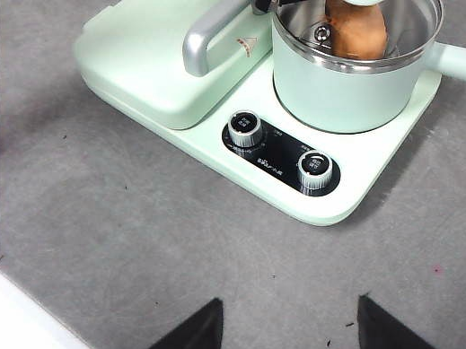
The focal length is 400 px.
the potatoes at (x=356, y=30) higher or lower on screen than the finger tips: higher
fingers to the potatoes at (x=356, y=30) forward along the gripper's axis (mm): 300
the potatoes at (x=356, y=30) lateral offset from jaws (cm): 6.1 right
